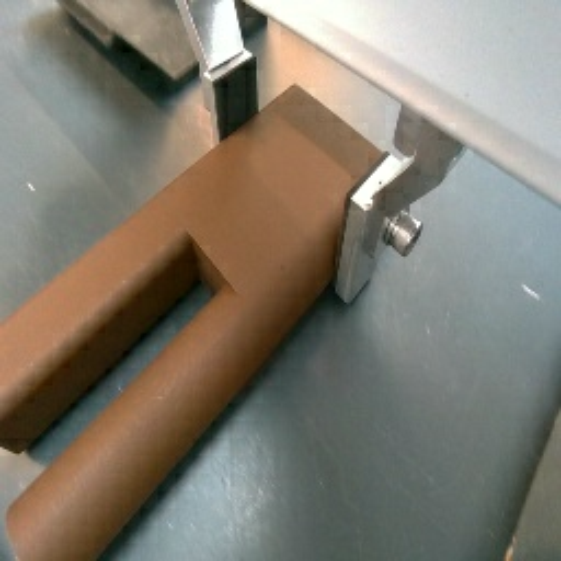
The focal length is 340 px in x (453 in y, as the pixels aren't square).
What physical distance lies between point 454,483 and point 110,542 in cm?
10.7

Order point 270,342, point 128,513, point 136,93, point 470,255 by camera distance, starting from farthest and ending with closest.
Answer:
point 136,93
point 470,255
point 270,342
point 128,513

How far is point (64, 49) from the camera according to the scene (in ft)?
0.70

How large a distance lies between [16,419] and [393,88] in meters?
0.13

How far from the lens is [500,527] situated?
0.344 ft

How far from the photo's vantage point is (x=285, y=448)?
11.5 cm

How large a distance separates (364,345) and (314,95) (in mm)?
116

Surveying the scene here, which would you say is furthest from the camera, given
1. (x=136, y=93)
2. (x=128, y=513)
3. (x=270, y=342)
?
(x=136, y=93)

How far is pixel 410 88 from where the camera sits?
0.07m

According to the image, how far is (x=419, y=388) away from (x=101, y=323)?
0.366 feet

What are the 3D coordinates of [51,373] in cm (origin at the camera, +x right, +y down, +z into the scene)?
(-7.0, 2.2, 10.6)

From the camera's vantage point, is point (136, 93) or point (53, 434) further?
point (136, 93)

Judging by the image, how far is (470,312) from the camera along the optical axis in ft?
0.45

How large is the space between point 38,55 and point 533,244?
284 millimetres

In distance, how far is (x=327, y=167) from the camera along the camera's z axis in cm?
13.7

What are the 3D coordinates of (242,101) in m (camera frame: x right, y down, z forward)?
(-0.014, -0.059, 0.151)

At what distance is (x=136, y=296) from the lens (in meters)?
0.12

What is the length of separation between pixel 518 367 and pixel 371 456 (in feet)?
0.21

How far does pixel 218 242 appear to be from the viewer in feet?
0.40

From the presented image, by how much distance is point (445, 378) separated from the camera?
0.12 m

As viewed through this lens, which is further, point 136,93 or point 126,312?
point 136,93

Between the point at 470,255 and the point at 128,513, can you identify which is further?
the point at 470,255

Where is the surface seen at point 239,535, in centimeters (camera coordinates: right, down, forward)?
(-1.0, 5.9, 10.4)
